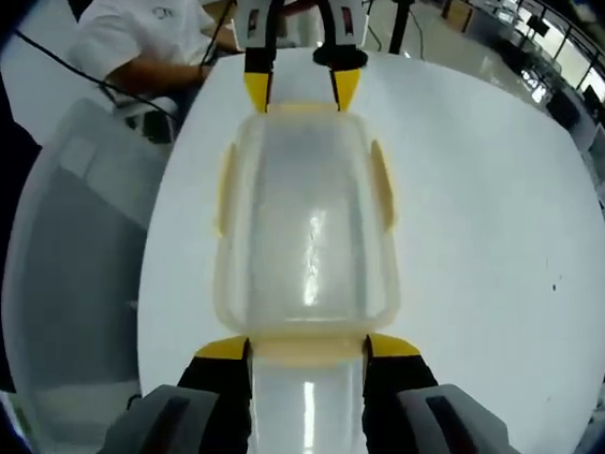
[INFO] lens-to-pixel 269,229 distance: 7.0 inches
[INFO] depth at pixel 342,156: 7.8 inches
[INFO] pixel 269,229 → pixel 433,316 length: 7.2 inches
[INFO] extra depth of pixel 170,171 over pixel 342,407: 4.0 inches
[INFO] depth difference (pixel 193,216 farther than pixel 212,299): 1.3 inches
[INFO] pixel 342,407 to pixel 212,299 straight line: 6.6 inches
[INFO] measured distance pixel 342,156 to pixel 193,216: 6.9 inches
